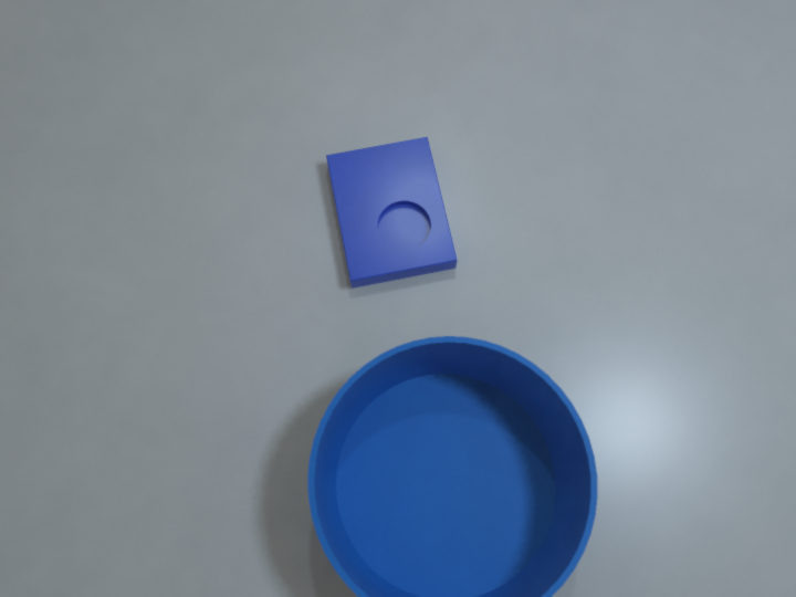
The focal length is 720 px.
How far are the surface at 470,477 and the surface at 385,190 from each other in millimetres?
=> 133 mm
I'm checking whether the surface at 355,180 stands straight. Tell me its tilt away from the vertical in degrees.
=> 90 deg
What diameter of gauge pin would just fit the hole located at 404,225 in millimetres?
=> 24 mm
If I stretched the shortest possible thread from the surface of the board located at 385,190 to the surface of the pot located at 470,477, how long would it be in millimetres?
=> 42 mm
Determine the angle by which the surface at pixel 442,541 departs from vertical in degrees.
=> 90 deg
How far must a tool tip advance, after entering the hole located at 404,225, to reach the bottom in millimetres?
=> 4 mm
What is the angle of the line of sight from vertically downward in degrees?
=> 17 deg
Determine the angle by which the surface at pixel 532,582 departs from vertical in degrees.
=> 7 deg
